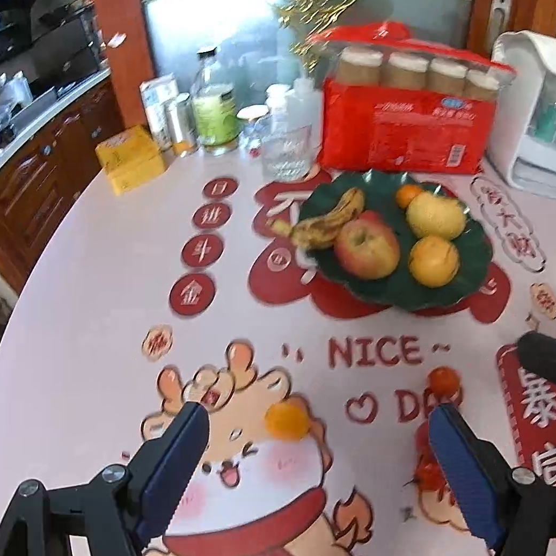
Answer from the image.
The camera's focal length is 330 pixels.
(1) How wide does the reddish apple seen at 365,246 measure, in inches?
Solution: The reddish apple seen at 365,246: about 2.5 in.
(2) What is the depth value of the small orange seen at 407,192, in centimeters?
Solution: Maybe 39.4 cm.
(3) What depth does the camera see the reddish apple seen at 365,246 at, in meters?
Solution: Estimated at 0.311 m.
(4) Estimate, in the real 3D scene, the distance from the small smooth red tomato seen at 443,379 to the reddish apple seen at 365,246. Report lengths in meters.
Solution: The distance is about 0.145 m.
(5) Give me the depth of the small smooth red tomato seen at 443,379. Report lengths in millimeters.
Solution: About 275 mm from the camera.
